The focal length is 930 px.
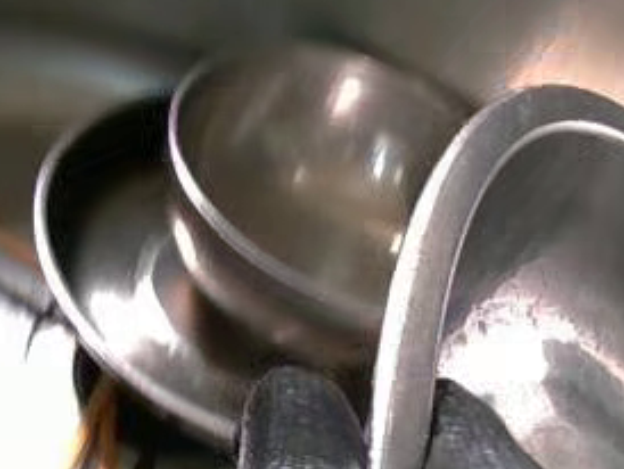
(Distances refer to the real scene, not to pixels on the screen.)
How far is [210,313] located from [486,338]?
186 mm

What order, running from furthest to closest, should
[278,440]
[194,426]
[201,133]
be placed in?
[201,133] > [194,426] > [278,440]

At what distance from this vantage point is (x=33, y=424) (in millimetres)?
314

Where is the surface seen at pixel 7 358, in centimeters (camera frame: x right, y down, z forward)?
(-10.9, 4.4, 32.6)

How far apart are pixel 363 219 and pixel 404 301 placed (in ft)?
0.962

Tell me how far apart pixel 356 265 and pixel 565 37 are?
11.4 centimetres

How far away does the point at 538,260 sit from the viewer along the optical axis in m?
0.170

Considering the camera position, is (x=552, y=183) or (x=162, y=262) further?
(x=162, y=262)

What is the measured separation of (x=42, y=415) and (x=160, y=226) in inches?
3.37

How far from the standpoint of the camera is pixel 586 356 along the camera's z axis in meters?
0.181

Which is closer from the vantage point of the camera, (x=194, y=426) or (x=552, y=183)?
(x=552, y=183)

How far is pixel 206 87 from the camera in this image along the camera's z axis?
36.2 cm

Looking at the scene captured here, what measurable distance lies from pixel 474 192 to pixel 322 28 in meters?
0.283

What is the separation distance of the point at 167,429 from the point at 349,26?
0.175m

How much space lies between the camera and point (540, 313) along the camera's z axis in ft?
0.568

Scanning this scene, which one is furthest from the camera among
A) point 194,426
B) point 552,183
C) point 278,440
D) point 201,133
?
point 201,133

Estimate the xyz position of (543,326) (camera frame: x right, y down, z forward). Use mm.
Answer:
(43, 17, 174)

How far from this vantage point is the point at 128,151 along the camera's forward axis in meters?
0.380

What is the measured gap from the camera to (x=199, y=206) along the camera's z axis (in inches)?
12.47

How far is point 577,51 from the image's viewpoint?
0.347 m

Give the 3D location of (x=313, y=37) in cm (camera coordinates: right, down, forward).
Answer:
(0.0, -7.9, 38.8)

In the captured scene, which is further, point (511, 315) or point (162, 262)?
point (162, 262)

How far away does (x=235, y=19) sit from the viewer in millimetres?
388
